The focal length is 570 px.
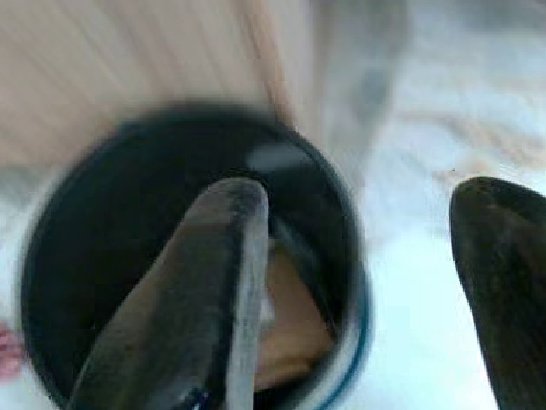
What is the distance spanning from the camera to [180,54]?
46.6 cm

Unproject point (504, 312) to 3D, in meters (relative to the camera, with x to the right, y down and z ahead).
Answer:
(0.032, 0.015, 0.079)

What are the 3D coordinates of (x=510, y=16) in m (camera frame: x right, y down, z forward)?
(0.331, -0.264, 0.779)

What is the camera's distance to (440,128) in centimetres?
73.7

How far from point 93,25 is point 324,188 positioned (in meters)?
0.221

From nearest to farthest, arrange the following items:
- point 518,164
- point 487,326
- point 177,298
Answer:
point 177,298 < point 487,326 < point 518,164

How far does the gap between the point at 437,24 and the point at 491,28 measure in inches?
2.93

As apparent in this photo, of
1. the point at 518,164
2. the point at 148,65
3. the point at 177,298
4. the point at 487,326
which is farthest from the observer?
the point at 518,164

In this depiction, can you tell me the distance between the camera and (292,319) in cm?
48.2

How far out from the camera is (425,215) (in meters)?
0.703

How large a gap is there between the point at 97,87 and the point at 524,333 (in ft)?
1.691

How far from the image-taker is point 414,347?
653 millimetres

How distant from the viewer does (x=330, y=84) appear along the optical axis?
2.574 ft

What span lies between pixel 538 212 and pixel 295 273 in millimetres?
445

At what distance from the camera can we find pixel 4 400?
2.360 ft

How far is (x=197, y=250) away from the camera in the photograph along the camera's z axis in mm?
70

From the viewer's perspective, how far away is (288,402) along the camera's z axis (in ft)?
1.347

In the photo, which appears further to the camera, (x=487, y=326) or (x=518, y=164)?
(x=518, y=164)

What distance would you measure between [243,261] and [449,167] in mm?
687

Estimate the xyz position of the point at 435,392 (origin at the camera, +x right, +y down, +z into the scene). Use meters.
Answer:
(0.177, 0.203, 0.637)

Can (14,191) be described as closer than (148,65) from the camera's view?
No

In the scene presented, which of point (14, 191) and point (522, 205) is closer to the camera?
point (522, 205)

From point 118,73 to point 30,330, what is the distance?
0.742 feet
